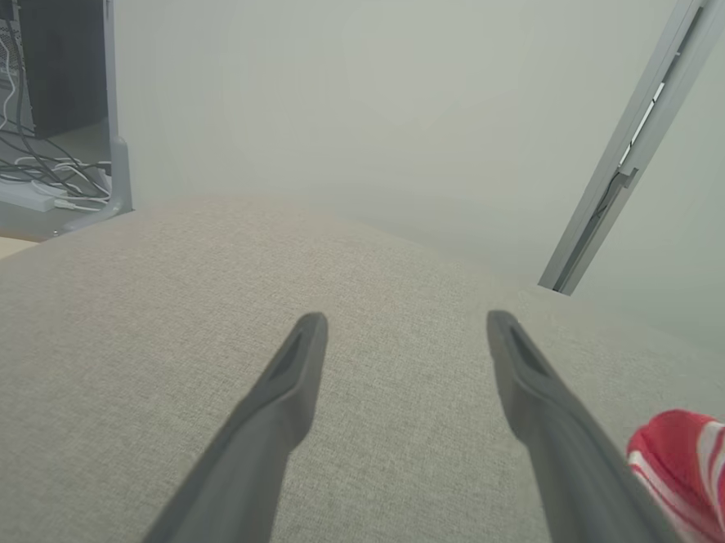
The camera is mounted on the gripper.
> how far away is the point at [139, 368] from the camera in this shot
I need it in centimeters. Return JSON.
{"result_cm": 24.3}
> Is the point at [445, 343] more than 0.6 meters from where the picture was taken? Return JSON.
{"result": false}
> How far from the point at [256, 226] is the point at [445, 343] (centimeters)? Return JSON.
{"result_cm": 24.0}
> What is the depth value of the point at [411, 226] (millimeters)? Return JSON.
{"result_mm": 776}
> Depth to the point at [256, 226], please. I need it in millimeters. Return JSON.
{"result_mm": 437}
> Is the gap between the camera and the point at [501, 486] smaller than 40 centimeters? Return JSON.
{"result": true}
